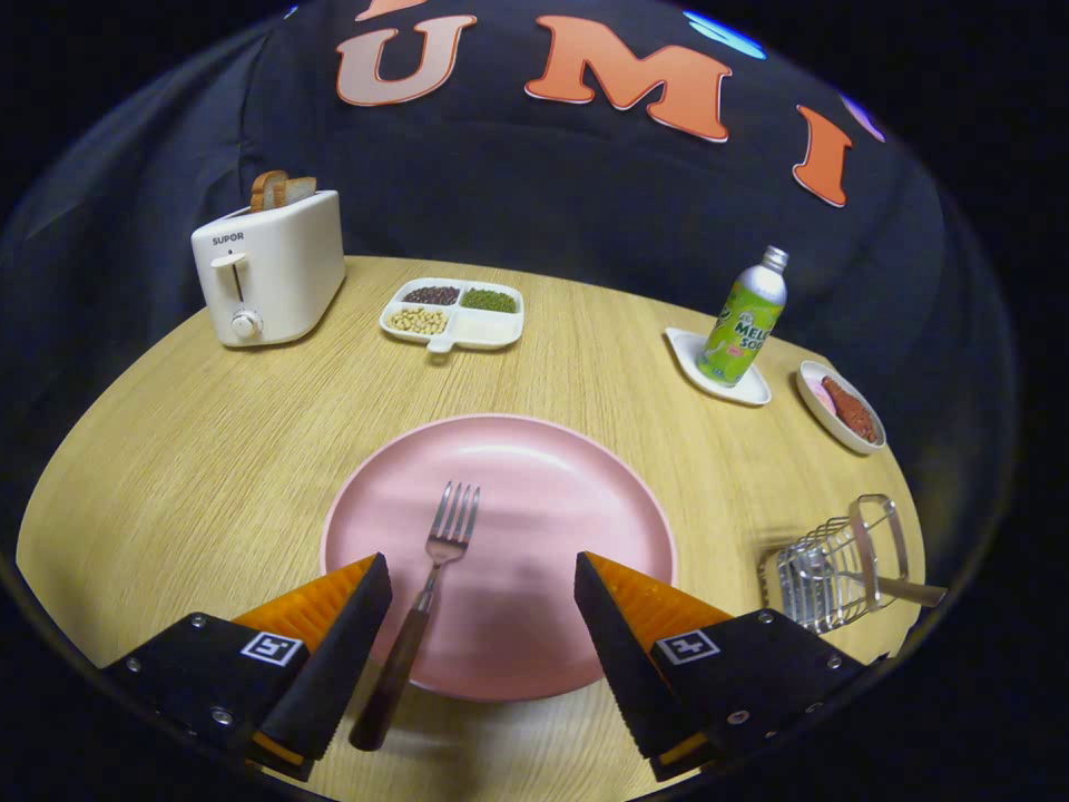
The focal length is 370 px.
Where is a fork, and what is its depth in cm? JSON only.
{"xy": [421, 602], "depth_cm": 15.7}
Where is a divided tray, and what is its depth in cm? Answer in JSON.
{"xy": [493, 328], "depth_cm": 37.6}
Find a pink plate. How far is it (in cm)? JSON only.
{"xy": [543, 501], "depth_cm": 23.0}
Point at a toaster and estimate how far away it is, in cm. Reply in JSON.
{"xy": [272, 272], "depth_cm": 25.4}
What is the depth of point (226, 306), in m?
0.273
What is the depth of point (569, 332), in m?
0.415
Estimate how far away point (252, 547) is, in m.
0.185
